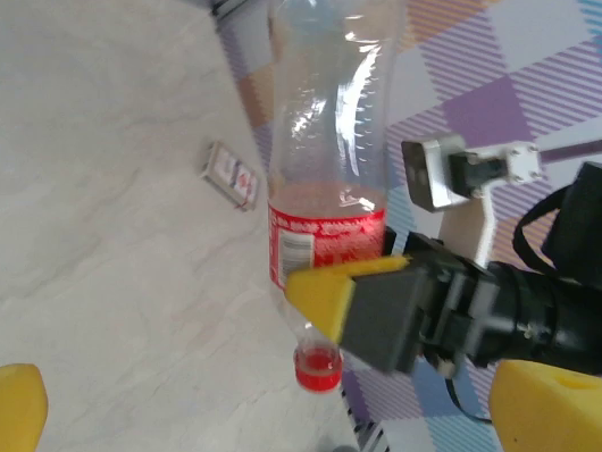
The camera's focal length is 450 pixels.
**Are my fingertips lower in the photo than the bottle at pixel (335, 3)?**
Yes.

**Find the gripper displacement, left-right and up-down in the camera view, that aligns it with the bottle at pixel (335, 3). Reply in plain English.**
Go 0.032 meters right and 0.072 meters up.

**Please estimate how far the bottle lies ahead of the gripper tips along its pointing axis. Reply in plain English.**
0.150 meters along the approach axis.

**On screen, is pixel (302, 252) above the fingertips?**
Yes.

